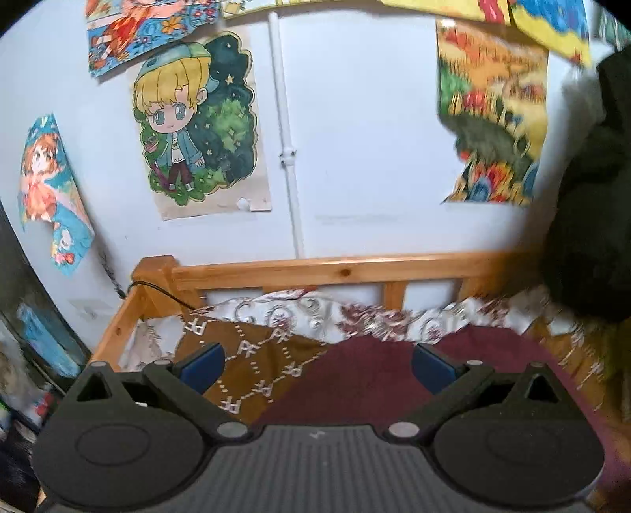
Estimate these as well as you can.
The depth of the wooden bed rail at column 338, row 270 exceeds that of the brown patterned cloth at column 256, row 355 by 0.078 metres.
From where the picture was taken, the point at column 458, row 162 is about 0.499 metres away.
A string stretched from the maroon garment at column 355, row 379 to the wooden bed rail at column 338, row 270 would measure 0.215 metres.
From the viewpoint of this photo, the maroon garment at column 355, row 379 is 0.512 metres away.
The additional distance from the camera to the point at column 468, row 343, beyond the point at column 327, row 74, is 0.114 metres.
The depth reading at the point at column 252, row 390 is 0.476 metres.
